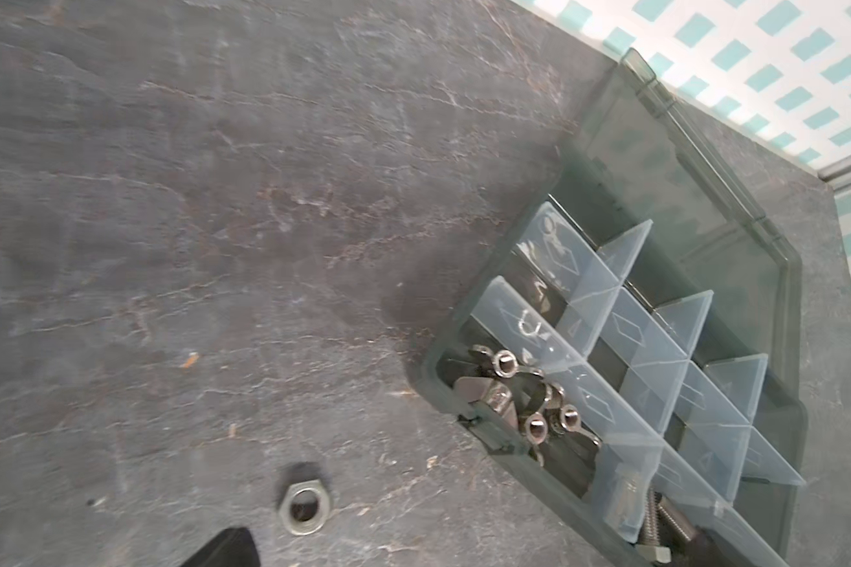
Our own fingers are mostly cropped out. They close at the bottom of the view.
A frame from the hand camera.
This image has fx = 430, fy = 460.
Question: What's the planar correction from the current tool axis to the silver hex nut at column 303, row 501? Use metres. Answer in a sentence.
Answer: The gripper should go 0.083 m to the left and 0.099 m down.

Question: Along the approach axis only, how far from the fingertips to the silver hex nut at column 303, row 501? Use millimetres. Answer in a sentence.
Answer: Depth-wise, along the approach, the silver hex nut at column 303, row 501 lies in front of the fingers by 101 mm.

